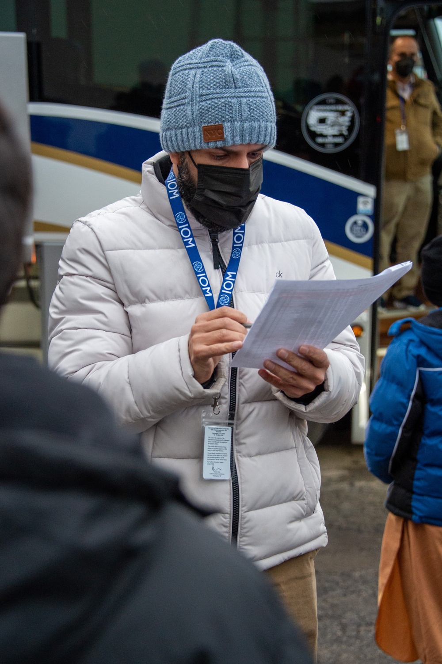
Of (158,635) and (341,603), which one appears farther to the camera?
(341,603)

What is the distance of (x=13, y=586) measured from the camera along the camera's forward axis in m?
0.50

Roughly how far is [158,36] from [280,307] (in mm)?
3230

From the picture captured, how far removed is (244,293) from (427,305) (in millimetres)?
4414

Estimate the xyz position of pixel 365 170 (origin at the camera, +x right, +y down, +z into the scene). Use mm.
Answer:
(920, -1027, 4484)

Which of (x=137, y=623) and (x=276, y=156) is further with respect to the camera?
(x=276, y=156)

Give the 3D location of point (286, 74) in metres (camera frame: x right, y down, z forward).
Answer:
(0.41, -1.60, 4.38)

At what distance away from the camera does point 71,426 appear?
548 millimetres

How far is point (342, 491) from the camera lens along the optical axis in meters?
4.58

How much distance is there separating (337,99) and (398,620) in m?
3.13

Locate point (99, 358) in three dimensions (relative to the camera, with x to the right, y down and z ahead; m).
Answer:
(-0.28, 0.06, 1.65)

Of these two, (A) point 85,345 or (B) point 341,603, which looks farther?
(B) point 341,603

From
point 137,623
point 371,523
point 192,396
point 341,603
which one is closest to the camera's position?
point 137,623

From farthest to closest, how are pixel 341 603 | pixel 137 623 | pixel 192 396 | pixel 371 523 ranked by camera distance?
pixel 371 523 > pixel 341 603 > pixel 192 396 > pixel 137 623

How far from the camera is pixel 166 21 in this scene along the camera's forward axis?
13.8 feet

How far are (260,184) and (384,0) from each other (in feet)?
10.5

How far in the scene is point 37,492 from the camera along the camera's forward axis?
20.5 inches

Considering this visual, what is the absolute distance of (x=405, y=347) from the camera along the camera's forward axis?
240cm

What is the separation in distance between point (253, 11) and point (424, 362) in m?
2.81

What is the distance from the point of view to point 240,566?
0.59 m

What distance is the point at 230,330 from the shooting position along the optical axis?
5.02 feet

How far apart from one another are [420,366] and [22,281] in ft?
10.1

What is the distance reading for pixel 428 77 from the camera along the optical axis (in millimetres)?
5578
